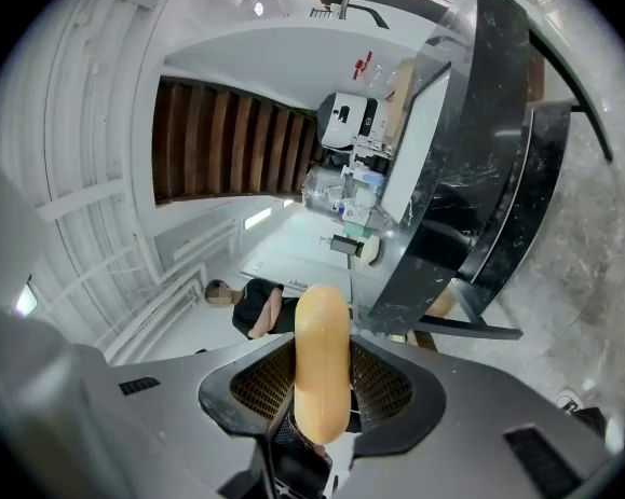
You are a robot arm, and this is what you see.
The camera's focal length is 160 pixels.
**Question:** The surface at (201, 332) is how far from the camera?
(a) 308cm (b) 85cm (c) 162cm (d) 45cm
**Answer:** c

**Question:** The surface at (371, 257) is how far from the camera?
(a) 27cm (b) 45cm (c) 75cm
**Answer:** b

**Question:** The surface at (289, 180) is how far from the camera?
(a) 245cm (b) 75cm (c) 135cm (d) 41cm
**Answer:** a

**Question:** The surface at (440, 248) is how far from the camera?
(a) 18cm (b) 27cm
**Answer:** b

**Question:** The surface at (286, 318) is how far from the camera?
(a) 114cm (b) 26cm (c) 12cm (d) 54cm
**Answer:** a

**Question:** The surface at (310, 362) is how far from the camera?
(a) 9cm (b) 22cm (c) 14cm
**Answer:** a

